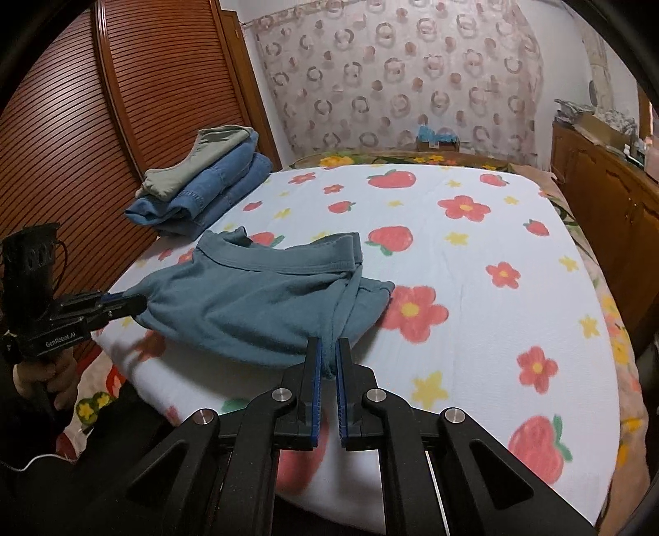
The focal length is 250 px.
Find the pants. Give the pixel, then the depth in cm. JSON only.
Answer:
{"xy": [255, 305], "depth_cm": 16.8}

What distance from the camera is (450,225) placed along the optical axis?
10.42 inches

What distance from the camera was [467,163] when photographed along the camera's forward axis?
1120 mm

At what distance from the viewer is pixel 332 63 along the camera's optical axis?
1.515m

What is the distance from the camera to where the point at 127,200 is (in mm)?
659

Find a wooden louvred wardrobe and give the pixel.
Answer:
(103,124)

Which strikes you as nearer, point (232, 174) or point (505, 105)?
point (232, 174)

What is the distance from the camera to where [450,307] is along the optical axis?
0.191 metres

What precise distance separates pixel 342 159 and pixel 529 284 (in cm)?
132.4

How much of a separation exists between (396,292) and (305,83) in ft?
7.345

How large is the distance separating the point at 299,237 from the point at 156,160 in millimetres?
815

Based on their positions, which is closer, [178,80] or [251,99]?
[178,80]

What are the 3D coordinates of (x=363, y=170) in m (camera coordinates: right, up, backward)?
(0.066, 0.199, -0.423)

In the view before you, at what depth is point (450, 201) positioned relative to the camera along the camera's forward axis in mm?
301

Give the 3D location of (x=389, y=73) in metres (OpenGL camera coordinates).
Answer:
(0.477, 1.570, -1.444)

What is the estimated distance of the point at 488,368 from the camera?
0.147 m

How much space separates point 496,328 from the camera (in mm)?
167

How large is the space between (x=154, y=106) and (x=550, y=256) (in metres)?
1.154

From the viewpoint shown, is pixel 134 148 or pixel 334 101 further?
pixel 334 101
